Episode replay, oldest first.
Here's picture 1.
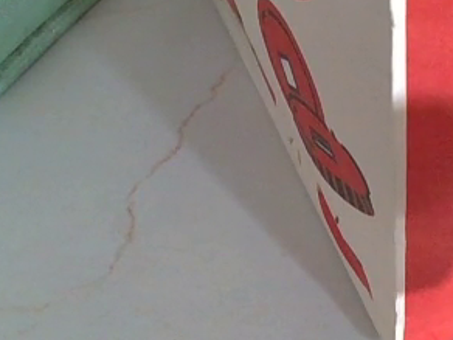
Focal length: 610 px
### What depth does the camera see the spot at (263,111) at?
0.23 m

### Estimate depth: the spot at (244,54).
0.24 m

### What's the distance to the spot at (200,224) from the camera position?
0.20 m

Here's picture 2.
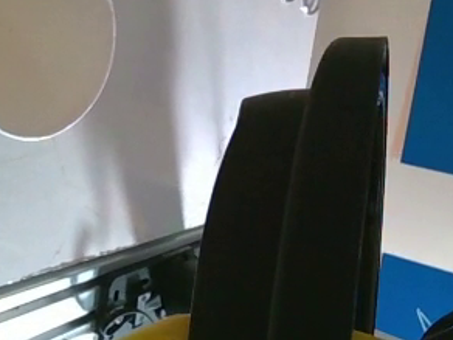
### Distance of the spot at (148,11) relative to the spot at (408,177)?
0.45 m

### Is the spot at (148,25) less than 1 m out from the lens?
yes

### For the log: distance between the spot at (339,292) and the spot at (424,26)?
0.77 m

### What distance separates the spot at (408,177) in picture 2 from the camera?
0.80 m

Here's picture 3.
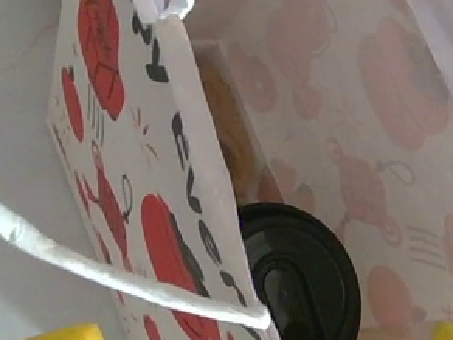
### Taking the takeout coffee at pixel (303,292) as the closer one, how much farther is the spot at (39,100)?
0.11 m

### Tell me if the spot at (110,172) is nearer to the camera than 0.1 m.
no

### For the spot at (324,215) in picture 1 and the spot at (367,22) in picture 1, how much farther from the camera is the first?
0.10 m

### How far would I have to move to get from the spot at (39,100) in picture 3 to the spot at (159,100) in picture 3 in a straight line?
0.26 m

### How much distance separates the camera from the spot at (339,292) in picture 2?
0.06 m

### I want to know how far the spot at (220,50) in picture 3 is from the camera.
0.39 m

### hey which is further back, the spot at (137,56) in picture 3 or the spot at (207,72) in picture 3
the spot at (207,72) in picture 3

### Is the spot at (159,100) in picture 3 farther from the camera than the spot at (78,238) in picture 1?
no

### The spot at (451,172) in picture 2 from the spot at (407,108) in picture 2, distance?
0.10 m

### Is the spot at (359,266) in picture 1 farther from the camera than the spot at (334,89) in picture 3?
no

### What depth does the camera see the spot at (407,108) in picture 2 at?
0.79 m

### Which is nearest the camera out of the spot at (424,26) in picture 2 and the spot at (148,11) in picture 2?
the spot at (148,11) in picture 2

